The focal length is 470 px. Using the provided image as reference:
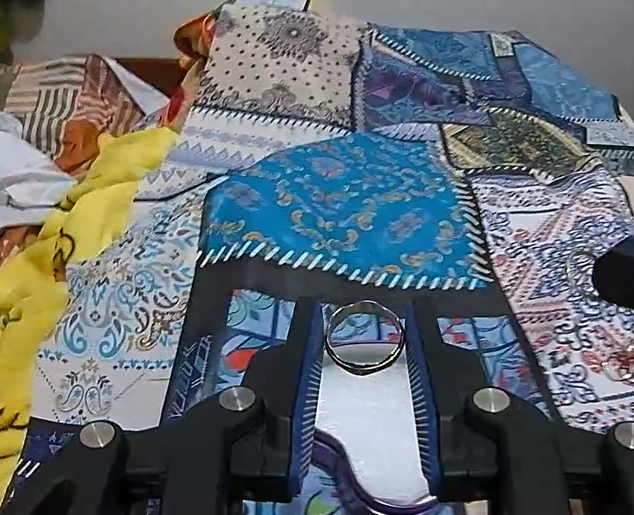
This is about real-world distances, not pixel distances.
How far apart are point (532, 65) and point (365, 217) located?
65.0cm

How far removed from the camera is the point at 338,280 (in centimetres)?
31.9

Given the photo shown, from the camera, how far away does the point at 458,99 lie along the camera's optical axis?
2.345 feet

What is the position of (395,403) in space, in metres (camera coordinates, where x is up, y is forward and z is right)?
(-0.076, 0.230, 0.039)

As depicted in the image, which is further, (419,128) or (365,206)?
(419,128)

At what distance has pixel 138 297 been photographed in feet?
1.013

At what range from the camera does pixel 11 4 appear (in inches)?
47.84

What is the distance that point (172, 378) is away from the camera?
10.52 inches

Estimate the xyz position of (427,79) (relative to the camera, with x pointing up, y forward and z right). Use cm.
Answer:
(29.0, 70.5, 17.8)

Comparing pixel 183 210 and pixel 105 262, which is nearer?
pixel 105 262

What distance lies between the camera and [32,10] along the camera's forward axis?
1279 millimetres

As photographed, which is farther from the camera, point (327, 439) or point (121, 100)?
point (121, 100)

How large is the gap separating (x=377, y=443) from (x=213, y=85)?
1.780 ft

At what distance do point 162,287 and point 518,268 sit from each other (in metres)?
0.267

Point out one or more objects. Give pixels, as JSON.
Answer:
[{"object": "silver bangle", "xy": [365, 367]}]

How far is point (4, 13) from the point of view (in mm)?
1198

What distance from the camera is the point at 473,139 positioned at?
0.532m

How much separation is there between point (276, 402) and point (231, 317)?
0.657 feet
